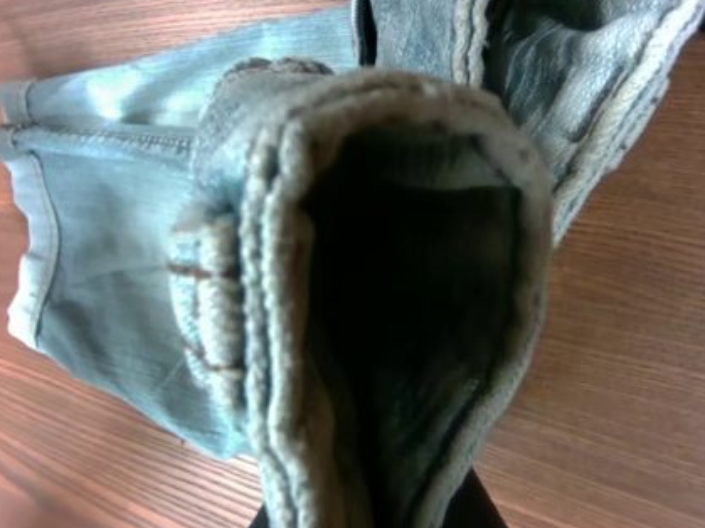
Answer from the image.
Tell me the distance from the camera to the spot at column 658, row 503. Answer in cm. 25.1
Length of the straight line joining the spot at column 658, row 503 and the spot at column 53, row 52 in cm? 47.0
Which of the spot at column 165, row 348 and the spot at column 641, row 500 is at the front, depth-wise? spot at column 641, row 500
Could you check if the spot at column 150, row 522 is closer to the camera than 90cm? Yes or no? yes
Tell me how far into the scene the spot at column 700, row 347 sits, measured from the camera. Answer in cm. 23.1
